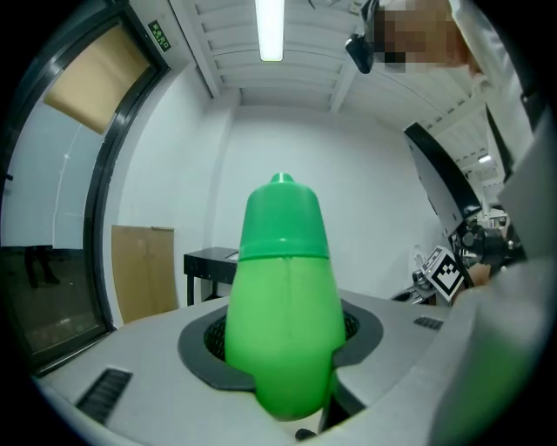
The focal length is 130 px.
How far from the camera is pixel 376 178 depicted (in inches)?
52.20

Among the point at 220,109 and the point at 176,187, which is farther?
the point at 220,109

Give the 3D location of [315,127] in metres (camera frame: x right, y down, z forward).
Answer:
(0.432, -1.128, 1.360)

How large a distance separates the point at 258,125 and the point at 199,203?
113.2cm

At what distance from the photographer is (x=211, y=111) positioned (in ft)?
3.844

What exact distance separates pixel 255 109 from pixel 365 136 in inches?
57.75

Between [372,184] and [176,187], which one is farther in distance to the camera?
[372,184]

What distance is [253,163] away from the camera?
1.324 meters

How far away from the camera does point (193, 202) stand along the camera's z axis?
3.564 feet

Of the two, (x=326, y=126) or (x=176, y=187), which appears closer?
(x=176, y=187)

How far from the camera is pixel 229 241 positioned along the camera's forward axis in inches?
50.12

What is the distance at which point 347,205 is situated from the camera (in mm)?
1300

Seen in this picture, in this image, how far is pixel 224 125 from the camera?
116.4cm

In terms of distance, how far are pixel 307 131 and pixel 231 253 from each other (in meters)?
1.554

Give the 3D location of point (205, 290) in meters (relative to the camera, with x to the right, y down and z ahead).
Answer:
(-0.719, 0.678, 1.095)

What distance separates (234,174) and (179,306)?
1497mm

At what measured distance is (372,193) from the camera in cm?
131.2
